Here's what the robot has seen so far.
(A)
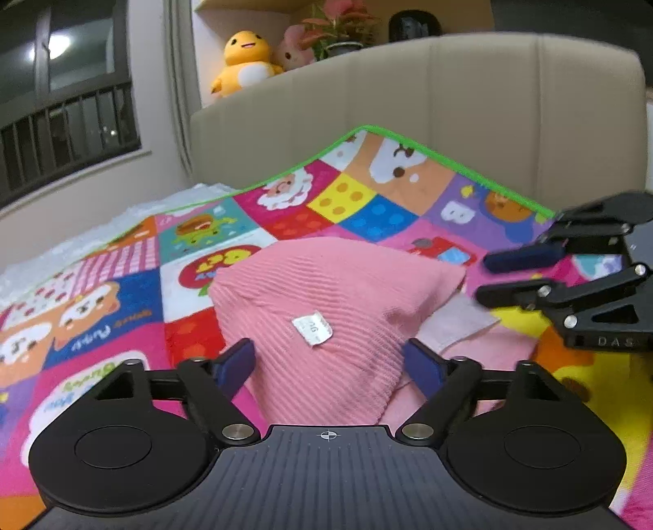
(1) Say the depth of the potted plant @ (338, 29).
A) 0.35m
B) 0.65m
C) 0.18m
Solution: B)
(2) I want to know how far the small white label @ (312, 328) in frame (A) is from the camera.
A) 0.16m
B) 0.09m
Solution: A)
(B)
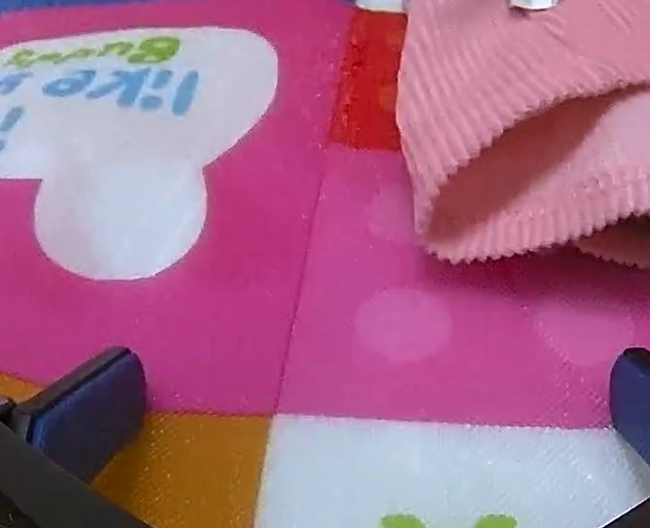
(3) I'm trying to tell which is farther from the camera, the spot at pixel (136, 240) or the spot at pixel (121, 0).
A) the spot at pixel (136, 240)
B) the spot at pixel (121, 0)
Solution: B)
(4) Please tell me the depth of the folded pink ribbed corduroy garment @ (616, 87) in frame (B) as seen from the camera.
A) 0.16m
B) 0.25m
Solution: A)
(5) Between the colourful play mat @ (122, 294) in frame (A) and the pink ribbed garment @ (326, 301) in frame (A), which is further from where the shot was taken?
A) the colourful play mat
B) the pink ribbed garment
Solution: A)
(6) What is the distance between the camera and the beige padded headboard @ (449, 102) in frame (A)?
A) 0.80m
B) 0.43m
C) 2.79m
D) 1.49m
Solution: B)
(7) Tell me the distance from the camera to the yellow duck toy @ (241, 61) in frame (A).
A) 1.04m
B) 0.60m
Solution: A)
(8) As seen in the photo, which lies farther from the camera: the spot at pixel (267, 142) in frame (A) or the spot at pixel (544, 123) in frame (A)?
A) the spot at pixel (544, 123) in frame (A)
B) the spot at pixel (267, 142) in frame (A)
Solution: B)
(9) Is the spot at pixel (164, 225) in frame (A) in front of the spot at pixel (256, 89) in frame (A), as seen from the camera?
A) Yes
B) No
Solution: A)
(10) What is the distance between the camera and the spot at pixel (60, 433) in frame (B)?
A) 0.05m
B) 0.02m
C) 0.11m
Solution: C)
